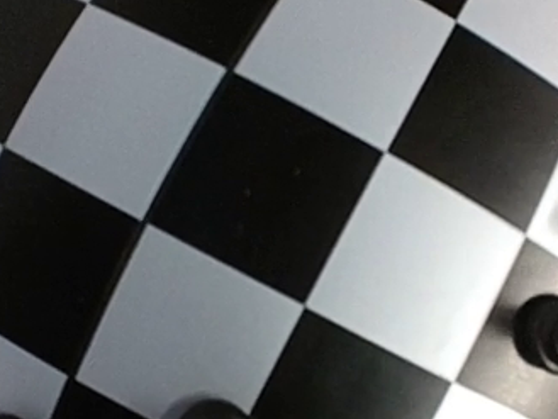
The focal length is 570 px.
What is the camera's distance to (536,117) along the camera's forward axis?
0.105m

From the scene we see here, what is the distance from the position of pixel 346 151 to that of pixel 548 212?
4.2 centimetres

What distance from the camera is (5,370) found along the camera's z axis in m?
0.098

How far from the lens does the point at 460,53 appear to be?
0.347 ft

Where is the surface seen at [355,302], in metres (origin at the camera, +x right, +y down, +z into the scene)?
(0.014, 0.017, 0.100)

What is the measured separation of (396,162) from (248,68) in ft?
0.105

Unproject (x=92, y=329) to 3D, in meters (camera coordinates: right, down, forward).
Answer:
(-0.034, 0.021, 0.099)

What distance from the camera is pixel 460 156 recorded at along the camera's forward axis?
104 mm

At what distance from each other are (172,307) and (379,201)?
0.042 metres

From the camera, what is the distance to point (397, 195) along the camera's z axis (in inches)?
4.04

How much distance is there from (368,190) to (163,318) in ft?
0.142

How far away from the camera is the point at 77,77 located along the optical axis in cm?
10.3

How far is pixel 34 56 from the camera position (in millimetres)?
103

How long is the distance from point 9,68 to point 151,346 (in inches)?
2.40

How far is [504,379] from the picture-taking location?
100 mm

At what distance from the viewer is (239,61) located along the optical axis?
0.342 ft

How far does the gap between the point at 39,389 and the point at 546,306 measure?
97 millimetres

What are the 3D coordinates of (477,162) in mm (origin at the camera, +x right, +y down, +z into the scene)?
(37, -10, 104)
